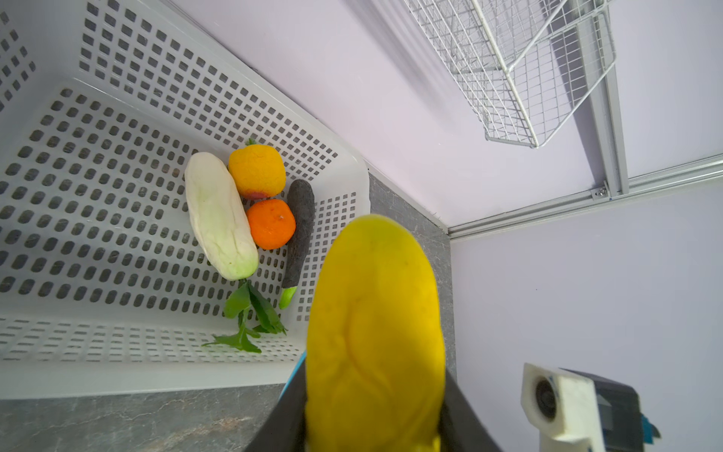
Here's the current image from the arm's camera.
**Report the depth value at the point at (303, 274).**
34.6cm

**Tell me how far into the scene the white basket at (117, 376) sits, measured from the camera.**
14.9cm

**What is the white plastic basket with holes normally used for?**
Holding and carrying items

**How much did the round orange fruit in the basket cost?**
I can't tell its price from the photo.

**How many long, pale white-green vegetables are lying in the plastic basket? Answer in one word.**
One

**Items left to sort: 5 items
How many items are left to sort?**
5 items

